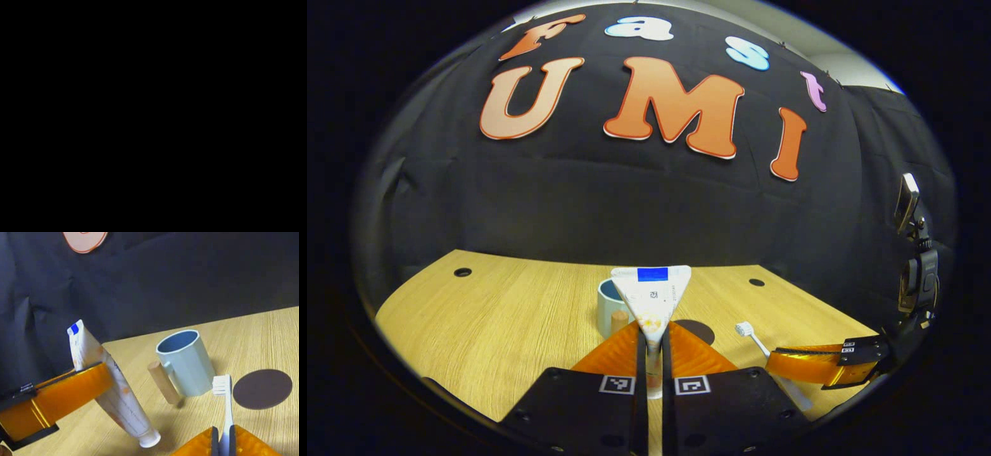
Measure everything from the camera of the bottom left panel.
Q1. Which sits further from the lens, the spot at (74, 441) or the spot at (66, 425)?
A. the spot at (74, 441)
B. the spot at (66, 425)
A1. B

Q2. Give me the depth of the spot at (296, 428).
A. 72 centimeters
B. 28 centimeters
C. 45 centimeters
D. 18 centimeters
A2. D

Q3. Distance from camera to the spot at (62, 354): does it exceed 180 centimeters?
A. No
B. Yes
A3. A

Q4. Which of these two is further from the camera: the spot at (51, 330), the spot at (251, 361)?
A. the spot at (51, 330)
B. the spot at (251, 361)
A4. A

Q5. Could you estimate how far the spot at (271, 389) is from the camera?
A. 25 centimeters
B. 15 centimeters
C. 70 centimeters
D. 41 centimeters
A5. A

